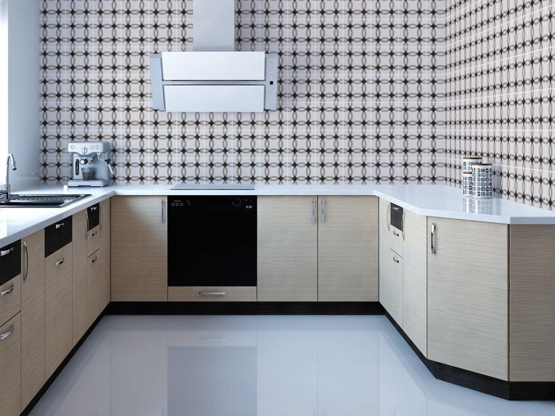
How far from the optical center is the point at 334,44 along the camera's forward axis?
476cm

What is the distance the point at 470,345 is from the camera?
10.0 ft

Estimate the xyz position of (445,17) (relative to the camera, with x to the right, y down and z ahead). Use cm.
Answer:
(122, -139, 476)

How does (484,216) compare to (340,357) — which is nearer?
(484,216)

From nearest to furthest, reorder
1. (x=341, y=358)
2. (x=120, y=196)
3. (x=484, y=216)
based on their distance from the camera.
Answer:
1. (x=484, y=216)
2. (x=341, y=358)
3. (x=120, y=196)

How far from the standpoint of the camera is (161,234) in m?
4.34

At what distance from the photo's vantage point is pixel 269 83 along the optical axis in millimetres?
4449

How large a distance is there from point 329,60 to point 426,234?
1.98 m

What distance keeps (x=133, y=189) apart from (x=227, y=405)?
195 cm

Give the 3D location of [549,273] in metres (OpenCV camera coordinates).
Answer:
(1.20, 0.29, 2.90)

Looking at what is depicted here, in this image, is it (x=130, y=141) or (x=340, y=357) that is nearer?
(x=340, y=357)

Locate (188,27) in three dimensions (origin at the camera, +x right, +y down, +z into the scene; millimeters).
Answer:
(-642, -1308, 4706)

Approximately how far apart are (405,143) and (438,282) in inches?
73.1

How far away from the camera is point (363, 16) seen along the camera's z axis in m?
4.75

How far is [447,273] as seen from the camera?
313 cm

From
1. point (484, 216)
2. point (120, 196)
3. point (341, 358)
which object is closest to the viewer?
point (484, 216)

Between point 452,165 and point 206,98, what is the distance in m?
1.79

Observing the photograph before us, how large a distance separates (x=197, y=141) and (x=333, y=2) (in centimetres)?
142

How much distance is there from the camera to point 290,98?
4771 mm

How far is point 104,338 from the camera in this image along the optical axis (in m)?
3.86

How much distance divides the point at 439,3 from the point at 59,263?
10.8 ft

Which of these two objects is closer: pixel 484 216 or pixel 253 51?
pixel 484 216

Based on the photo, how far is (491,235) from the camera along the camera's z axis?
294 cm
